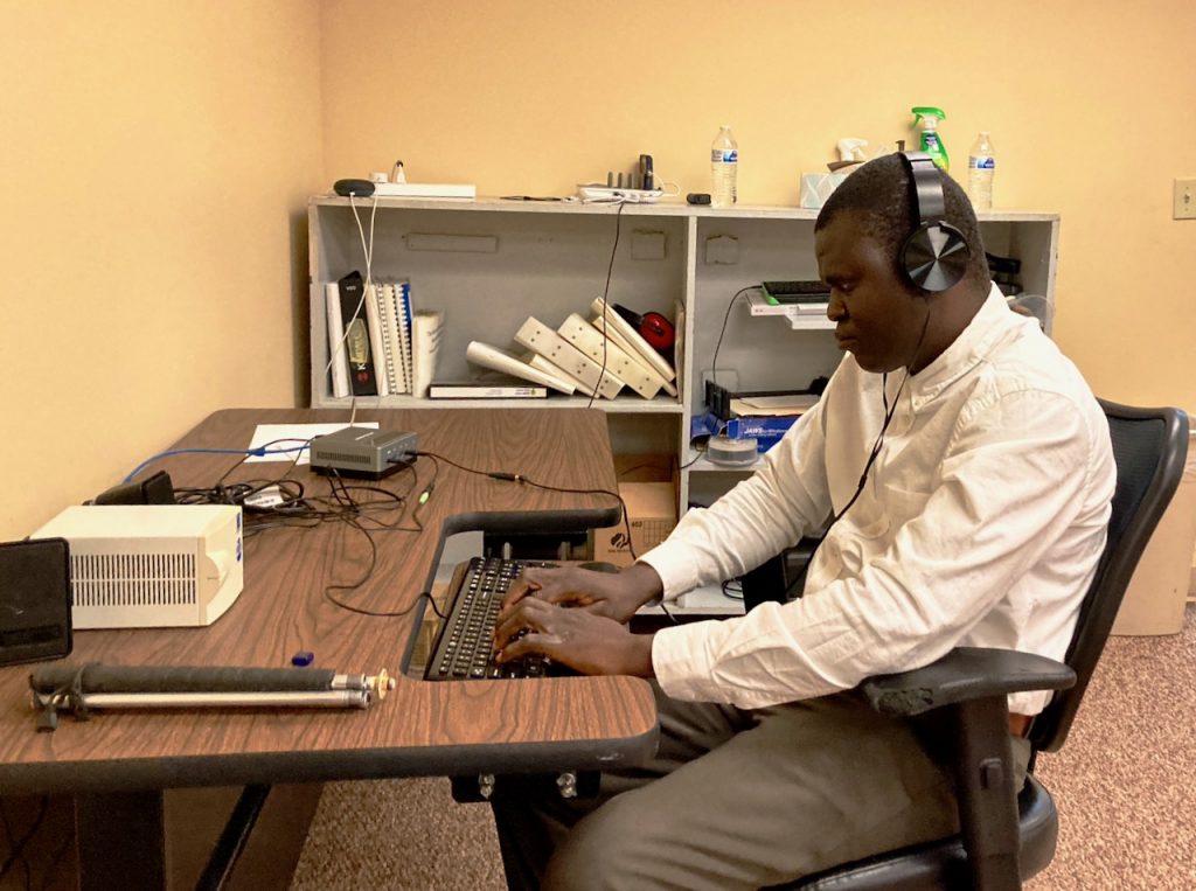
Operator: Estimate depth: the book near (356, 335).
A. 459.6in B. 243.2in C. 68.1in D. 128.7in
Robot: D
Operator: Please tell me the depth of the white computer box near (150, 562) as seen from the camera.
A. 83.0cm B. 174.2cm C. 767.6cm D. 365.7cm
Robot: B
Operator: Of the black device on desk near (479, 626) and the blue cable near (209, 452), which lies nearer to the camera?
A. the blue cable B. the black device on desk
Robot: B
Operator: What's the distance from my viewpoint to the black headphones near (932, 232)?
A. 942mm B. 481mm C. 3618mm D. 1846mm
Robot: D
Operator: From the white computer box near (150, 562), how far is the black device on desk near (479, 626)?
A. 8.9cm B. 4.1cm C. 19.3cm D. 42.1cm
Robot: D
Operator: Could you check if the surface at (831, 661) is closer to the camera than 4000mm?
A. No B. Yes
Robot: B
